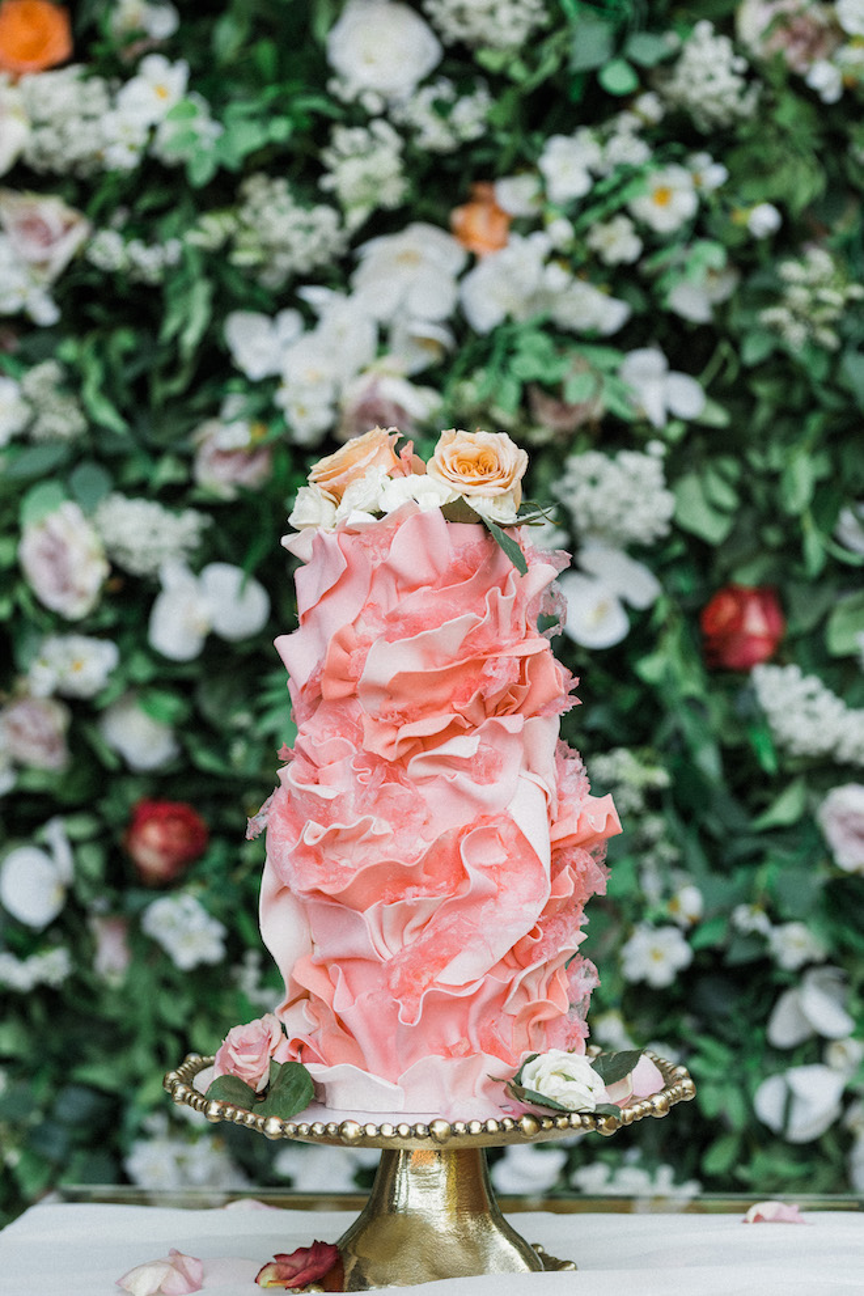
quick q: the gold cake stand @ 430,1180 under 0.5 m from the cam?
A: No
B: Yes
A
What's the distance from my viewpoint to the spot at 314,842?
A: 1.20 m
B: 2.05 m
C: 3.51 m
D: 6.02 m
A
The pink ruffled cake @ 428,796 closer than 0.6 m to the lens?
A: Yes
B: No
B
please estimate depth for the cake topper floral arrangement @ 430,485
A: 0.47 m
B: 1.25 m
C: 0.76 m
D: 0.29 m
B
What's the depth of the spot at 494,697 in this frame?
A: 1.23 m
B: 0.51 m
C: 0.79 m
D: 0.33 m
A
Distance of the spot at 414,865 from camera < 2 m?
A: No
B: Yes
B
Give me the depth of the spot at 502,564.
A: 1.25 m
B: 2.50 m
A
